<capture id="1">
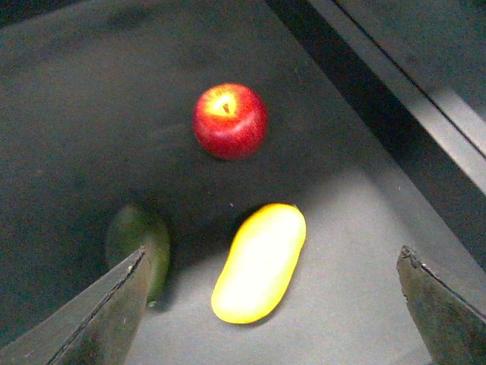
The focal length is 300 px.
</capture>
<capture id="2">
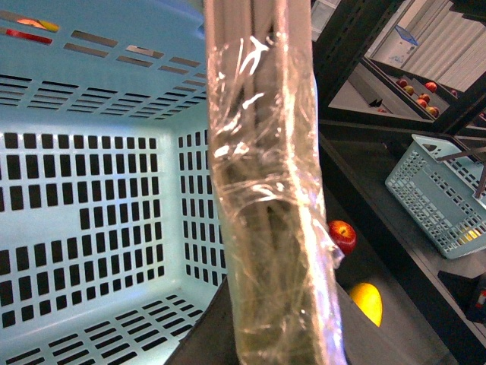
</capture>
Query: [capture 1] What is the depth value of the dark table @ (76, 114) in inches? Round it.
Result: It's about 16 inches away.
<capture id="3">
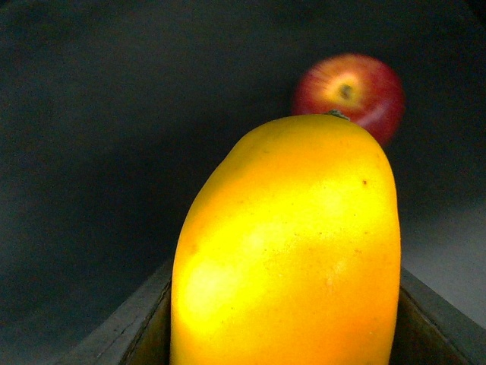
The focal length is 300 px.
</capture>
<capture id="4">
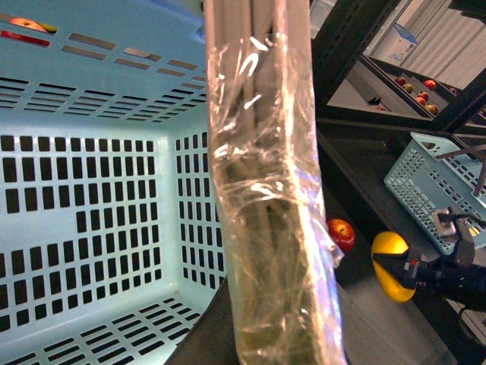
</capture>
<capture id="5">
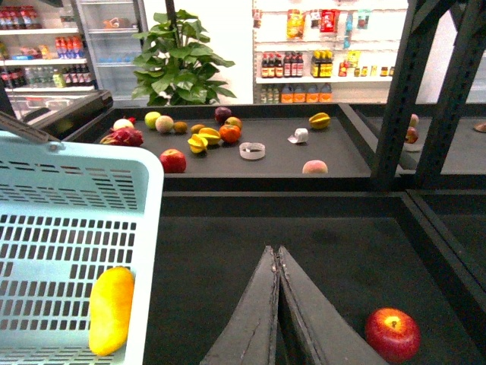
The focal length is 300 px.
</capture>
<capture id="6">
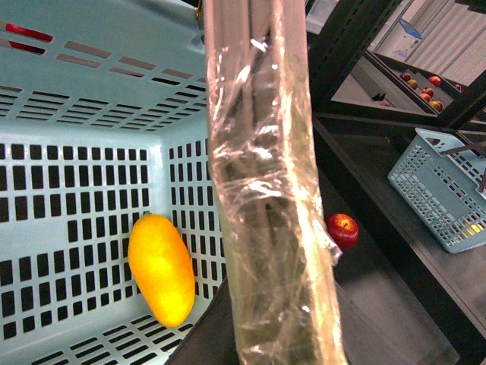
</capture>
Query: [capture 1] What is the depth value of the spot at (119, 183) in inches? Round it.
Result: 14 inches from the camera.
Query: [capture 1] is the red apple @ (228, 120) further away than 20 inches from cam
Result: no
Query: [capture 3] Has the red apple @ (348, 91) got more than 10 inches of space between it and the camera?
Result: no
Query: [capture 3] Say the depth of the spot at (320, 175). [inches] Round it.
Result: I'd say 3 inches.
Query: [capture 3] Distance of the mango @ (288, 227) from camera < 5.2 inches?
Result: yes
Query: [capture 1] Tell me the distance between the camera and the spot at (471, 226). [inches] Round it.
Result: I'd estimate 11 inches.
